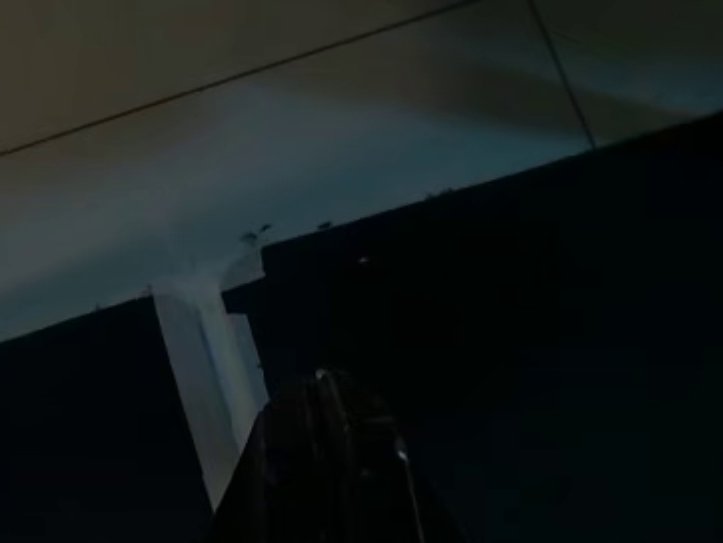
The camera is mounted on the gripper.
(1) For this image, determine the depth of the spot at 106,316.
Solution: about 65.3 centimeters
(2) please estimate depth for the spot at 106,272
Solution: about 66.8 centimeters
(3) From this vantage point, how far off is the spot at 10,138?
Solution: about 72.8 centimeters
